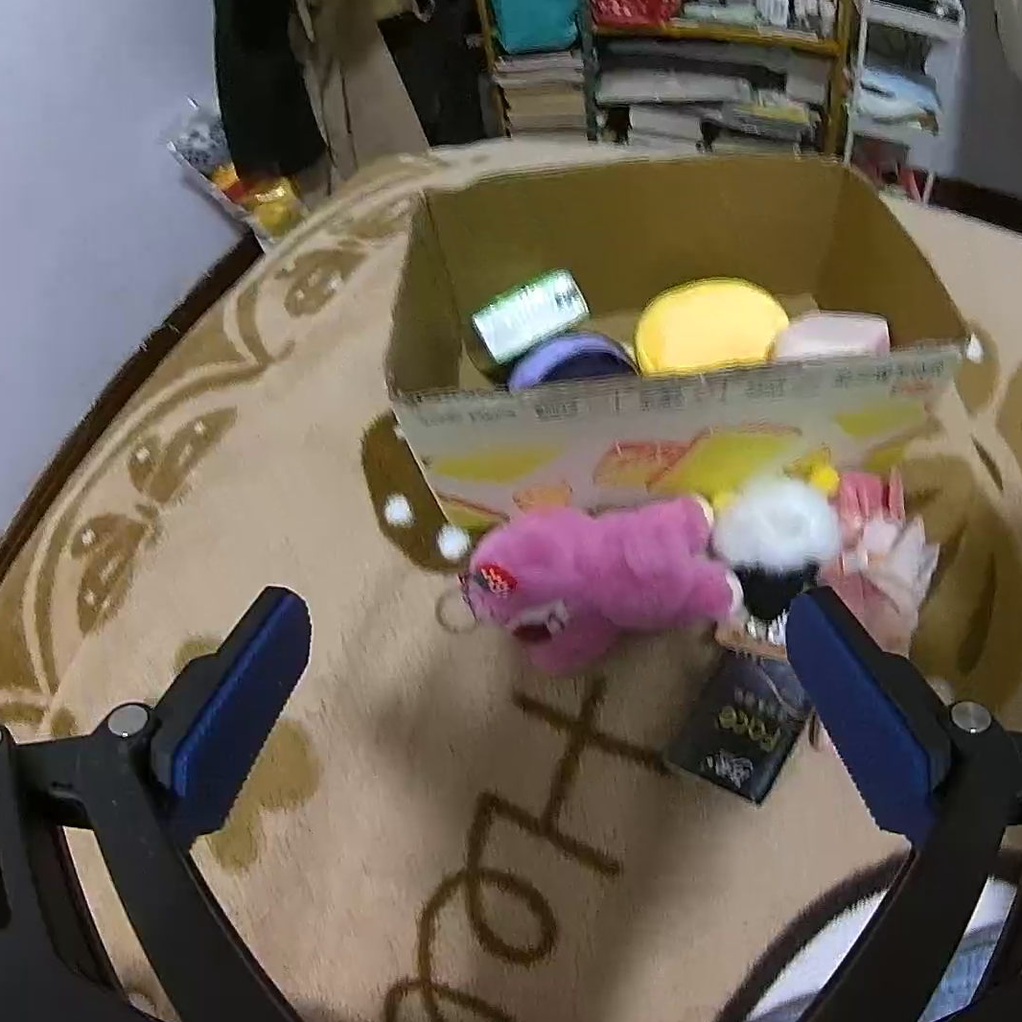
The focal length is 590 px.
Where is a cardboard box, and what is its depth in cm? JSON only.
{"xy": [634, 230], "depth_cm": 32.3}
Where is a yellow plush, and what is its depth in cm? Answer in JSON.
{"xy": [703, 325], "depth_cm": 30.6}
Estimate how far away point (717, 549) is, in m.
0.254
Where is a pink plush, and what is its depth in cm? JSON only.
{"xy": [565, 580], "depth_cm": 24.0}
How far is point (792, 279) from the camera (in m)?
0.356
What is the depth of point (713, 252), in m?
0.338
